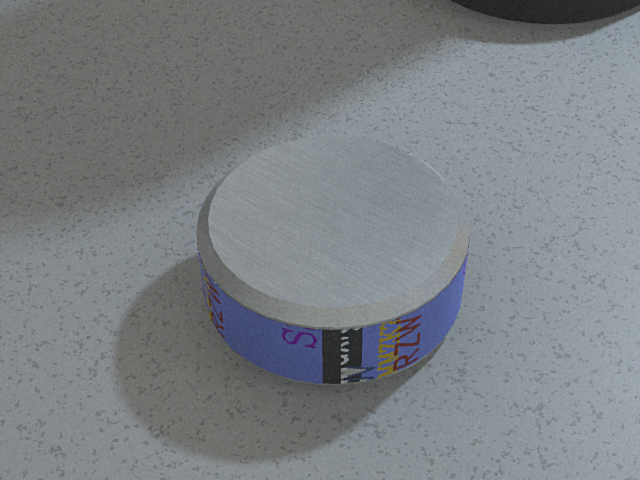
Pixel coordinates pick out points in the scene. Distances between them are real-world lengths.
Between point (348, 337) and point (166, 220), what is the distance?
10.3cm

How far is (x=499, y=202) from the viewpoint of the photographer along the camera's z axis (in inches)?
14.34

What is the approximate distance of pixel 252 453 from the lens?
0.29 metres

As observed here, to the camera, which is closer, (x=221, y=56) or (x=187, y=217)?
(x=187, y=217)

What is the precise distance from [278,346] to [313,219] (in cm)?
4.2

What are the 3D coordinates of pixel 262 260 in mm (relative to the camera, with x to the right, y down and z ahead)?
(-17, 6, 296)

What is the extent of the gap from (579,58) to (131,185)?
7.79 inches

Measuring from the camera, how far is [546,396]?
0.993ft

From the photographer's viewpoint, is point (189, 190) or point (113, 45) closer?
point (189, 190)

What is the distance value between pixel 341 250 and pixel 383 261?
1.3 centimetres

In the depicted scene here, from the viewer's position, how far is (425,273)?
291 millimetres

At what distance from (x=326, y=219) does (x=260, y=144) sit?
9.1 centimetres

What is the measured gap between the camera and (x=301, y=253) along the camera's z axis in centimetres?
29.8

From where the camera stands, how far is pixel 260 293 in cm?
28.7

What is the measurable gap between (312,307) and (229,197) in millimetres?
53

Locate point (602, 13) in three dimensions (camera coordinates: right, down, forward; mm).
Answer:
(125, -100, 443)

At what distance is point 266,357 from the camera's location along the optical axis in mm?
300

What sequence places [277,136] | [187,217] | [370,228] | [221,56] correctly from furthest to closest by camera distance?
[221,56]
[277,136]
[187,217]
[370,228]

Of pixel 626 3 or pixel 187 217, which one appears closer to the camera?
pixel 187 217

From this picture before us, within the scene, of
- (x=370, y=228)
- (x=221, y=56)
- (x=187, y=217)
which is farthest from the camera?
(x=221, y=56)

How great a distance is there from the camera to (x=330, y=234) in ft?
0.99

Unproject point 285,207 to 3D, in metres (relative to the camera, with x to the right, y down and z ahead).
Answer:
(-0.011, -0.010, 0.312)

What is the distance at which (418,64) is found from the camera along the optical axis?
0.43 m
